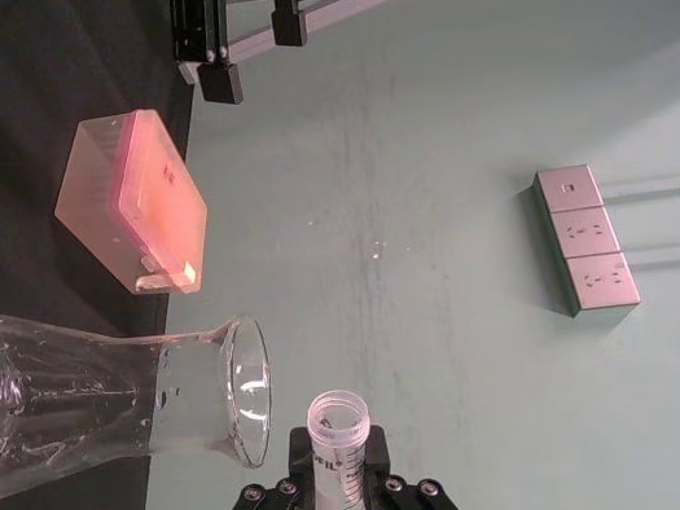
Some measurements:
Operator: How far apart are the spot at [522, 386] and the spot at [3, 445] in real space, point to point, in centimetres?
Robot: roughly 72 cm
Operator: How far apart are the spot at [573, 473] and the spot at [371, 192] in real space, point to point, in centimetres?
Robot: roughly 54 cm
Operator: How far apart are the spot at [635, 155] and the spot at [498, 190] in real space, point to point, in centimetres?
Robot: roughly 25 cm
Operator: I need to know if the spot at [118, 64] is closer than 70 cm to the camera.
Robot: yes
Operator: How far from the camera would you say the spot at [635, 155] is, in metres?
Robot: About 0.92 m from the camera.
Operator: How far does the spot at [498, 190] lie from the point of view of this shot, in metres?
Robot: I'd say 0.91 m.
